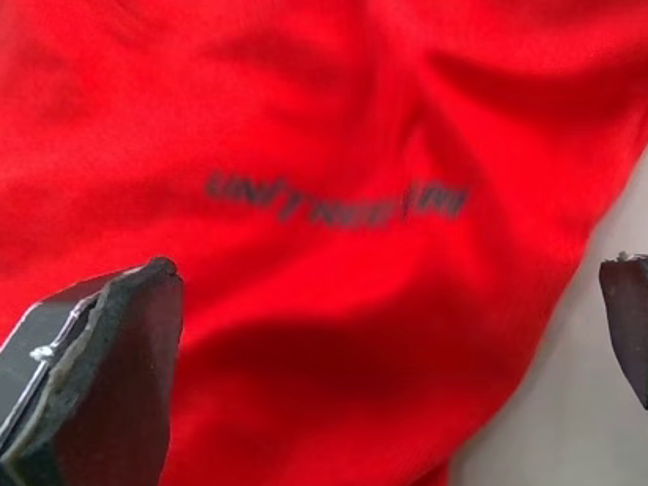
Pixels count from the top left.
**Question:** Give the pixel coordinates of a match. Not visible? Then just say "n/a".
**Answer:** n/a

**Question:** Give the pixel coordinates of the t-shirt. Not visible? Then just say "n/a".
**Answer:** [308, 150]

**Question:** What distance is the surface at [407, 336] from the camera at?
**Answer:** Roughly 11.3cm

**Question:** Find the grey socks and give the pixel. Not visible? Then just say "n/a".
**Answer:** n/a

